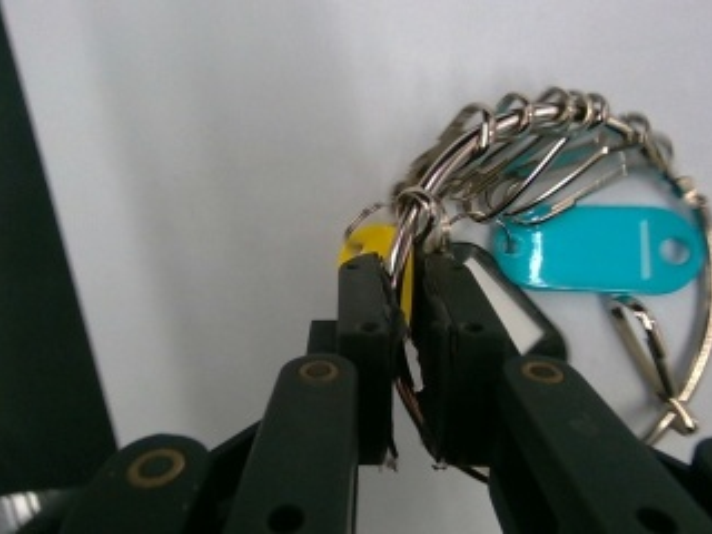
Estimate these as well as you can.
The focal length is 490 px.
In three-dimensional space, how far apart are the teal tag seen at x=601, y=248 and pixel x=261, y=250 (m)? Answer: 0.090
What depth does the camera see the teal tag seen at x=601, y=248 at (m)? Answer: 0.118
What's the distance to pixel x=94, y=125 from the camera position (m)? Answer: 0.143
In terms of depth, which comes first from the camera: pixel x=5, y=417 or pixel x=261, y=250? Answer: pixel x=261, y=250
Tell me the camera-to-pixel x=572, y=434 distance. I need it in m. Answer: 0.059
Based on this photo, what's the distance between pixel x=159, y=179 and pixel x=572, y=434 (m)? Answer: 0.127
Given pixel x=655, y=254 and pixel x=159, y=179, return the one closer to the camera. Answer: pixel x=655, y=254
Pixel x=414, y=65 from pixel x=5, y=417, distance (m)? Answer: 0.270
